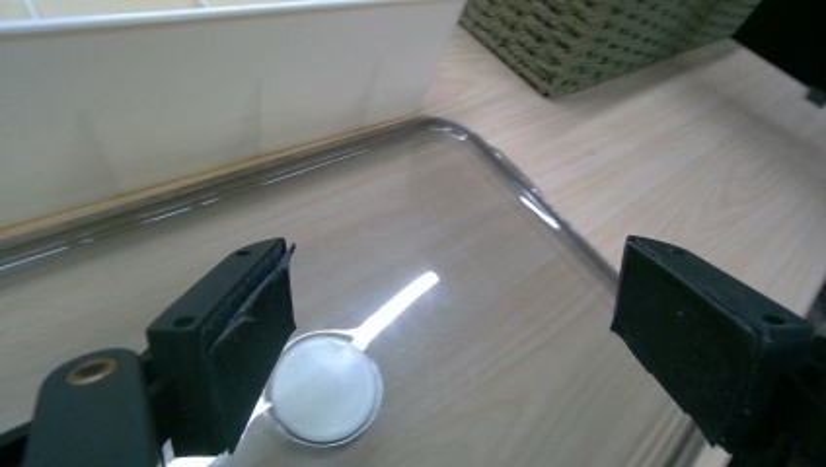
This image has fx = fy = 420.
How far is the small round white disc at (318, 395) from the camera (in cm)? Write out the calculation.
Real size ≈ 3.4 cm
Opposite edges: (285, 429), (361, 353)
Apparent size = √((361 − 285)² + (429 − 353)²) = 107 px
Depth = focal length × real size ÷ apparent size = 420 × 3.4 ÷ 107 = 13.3 cm
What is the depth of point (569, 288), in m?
0.204
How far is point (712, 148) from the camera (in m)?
0.328
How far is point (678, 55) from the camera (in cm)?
42.4
